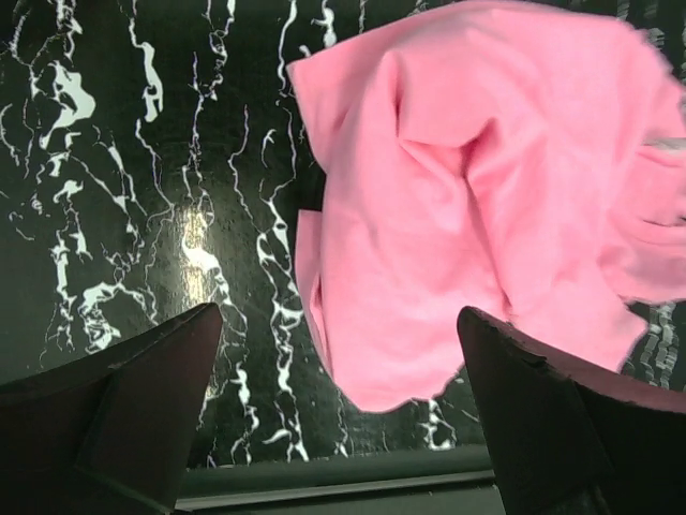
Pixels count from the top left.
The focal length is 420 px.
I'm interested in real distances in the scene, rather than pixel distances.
direct distance the point at x=515, y=310–the point at x=145, y=279: 279 mm
3D distance between the point at x=184, y=59 and the point at x=550, y=387: 306 mm
the point at x=145, y=279 z distance from camera: 311 mm
the point at x=294, y=468 depth estimate: 355 mm
depth to the point at x=532, y=182: 292 mm
Distance (the point at x=532, y=182, the point at x=538, y=333): 119 mm
